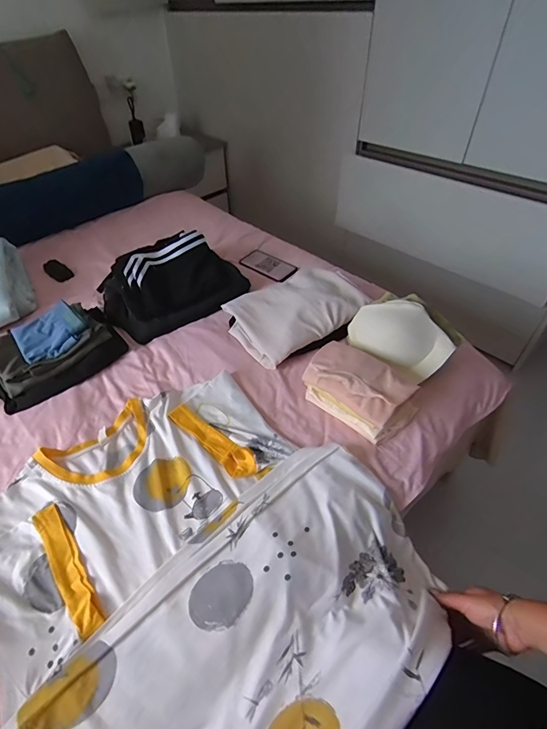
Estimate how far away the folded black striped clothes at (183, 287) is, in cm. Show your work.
Endpoints: (109, 321), (235, 265)
Actual size ≈ 34.5 cm
Size in pixels = √((235 − 109)² + (321 − 265)²) = 138 px
Focal length ≈ 390 px
Distance from the camera = focal length × actual size ÷ size in pixels = 390 × 34.5 ÷ 138 = 97.5 cm
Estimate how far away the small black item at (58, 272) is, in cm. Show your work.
Endpoints: (46, 262), (69, 280)
Actual size ≈ 8.7 cm
Size in pixels = √((69 − 46)² + (280 − 262)²) = 29 px
Distance from the camera = focal length × actual size ÷ size in pixels = 390 × 8.7 ÷ 29 = 117.0 cm
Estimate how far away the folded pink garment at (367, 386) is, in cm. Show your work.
Endpoints: (312, 358), (409, 422)
Actual size ≈ 21.6 cm
Size in pixels = √((409 − 312)² + (422 − 358)²) = 116 px
Distance from the camera = focal length × actual size ÷ size in pixels = 390 × 21.6 ÷ 116 = 72.6 cm
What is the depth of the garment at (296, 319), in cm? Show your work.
Endpoints: (239, 343), (345, 277)
Actual size ≈ 28.6 cm
Size in pixels = √((345 − 239)² + (343 − 277)²) = 125 px
Distance from the camera = focal length × actual size ÷ size in pixels = 390 × 28.6 ÷ 125 = 89.2 cm
